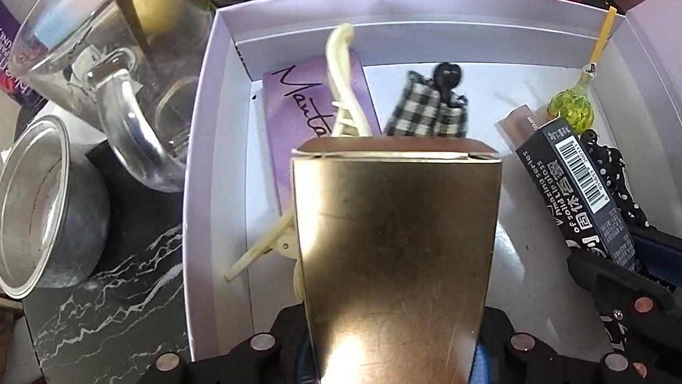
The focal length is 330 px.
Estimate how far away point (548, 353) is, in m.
0.070
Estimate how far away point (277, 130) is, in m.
0.140
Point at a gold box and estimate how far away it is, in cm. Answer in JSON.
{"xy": [395, 217], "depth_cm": 6.9}
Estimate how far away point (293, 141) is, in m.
0.138
